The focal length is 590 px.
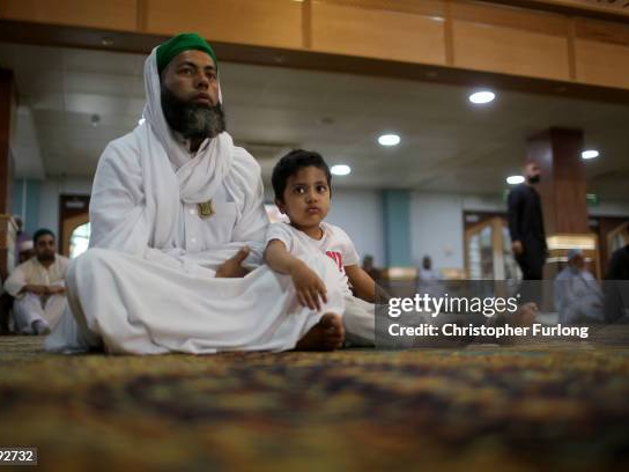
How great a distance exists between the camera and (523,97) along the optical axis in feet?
23.6

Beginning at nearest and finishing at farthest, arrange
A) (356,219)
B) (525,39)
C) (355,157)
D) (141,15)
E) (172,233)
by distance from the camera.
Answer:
(172,233)
(141,15)
(525,39)
(355,157)
(356,219)

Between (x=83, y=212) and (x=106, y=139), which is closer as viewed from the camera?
(x=106, y=139)

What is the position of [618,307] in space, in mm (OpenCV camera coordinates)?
(2394, 561, 4670)

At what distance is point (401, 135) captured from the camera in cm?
892

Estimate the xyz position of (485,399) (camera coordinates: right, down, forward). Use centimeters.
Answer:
(30, 28, 103)

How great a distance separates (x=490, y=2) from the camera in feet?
19.6

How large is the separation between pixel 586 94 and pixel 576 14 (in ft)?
2.95

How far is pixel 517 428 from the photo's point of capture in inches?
32.3

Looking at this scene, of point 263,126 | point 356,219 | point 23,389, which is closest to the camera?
point 23,389

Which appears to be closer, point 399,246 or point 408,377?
point 408,377

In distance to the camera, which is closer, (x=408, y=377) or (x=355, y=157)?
(x=408, y=377)

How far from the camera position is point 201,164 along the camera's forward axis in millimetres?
2394

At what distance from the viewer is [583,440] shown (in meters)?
0.76

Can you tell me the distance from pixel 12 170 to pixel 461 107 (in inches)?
213

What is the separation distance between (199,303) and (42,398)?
0.96m

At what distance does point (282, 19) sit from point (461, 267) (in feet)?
32.8

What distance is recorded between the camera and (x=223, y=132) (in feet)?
8.43

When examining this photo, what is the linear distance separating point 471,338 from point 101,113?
22.7ft

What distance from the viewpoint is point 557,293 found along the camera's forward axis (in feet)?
20.8

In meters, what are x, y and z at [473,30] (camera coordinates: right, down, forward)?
(1.59, -2.05, 5.91)

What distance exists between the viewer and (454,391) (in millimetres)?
1104

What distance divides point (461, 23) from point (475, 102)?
1.59 m
